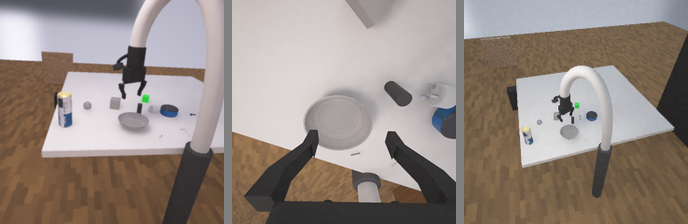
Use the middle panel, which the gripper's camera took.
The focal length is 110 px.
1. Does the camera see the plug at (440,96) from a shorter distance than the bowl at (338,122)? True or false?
true
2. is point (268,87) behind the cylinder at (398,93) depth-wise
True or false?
true
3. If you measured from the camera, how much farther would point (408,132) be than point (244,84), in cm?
6.2 cm
